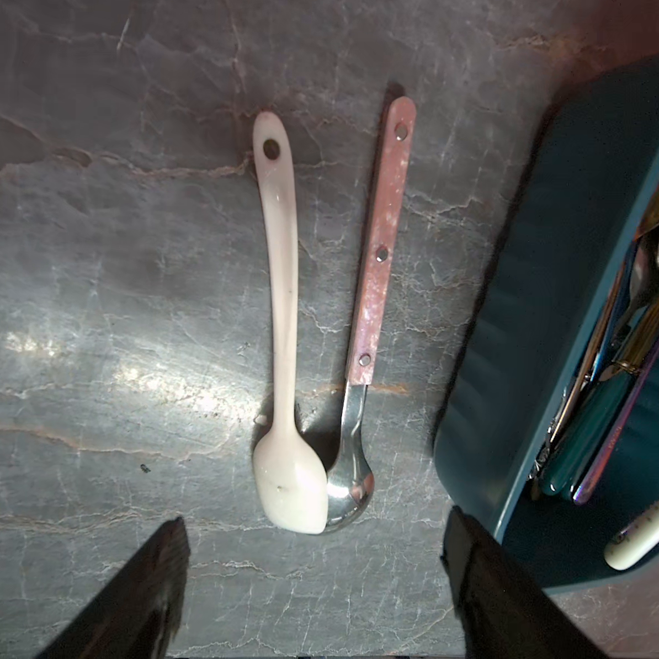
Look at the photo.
the pink-handled spoon seen at (381, 255) L/R: right
the pink-handled spoon seen at (381, 255) distance from viewpoint: 16 centimeters
camera depth of the white spoon seen at (282, 296): 16 centimeters
lateral correction for the white spoon seen at (282, 296): left
